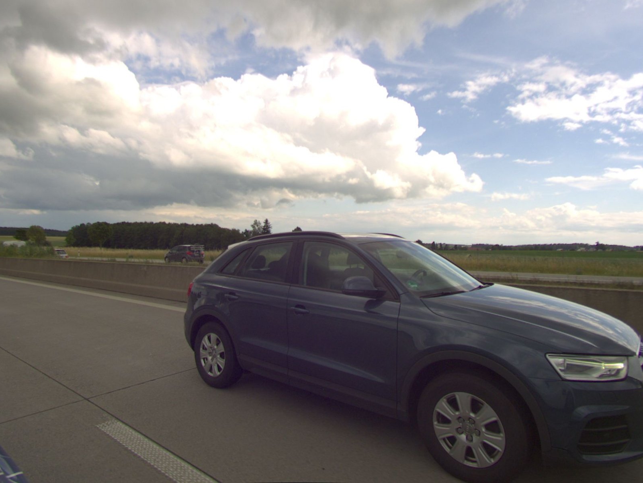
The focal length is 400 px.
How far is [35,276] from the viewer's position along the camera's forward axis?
17415 millimetres

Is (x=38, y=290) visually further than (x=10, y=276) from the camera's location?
No

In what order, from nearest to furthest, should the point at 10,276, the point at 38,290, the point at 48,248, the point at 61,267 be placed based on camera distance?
the point at 38,290, the point at 61,267, the point at 10,276, the point at 48,248

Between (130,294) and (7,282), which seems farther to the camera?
(7,282)

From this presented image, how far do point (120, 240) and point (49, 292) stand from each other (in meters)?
9.20

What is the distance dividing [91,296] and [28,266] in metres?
9.65

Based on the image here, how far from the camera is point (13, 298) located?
1113 cm

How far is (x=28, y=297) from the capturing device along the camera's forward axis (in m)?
11.5

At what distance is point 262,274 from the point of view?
545 cm

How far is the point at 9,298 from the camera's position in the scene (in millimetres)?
11278

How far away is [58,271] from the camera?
15.9 meters

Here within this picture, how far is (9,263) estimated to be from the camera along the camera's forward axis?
66.6 feet

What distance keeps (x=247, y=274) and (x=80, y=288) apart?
11.5 meters

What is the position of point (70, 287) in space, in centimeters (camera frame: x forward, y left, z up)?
(1418, 937, -165)

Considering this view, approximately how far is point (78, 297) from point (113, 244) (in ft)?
22.7

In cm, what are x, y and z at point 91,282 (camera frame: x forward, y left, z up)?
(1364, 822, -140)

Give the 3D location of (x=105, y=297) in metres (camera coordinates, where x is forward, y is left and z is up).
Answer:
(11.39, 6.44, -1.60)

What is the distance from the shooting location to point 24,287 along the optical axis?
1444 centimetres

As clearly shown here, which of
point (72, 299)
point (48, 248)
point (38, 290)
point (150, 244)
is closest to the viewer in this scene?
point (150, 244)

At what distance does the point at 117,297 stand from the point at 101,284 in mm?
2563

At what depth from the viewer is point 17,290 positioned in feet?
43.8

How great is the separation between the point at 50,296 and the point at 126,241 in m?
8.21
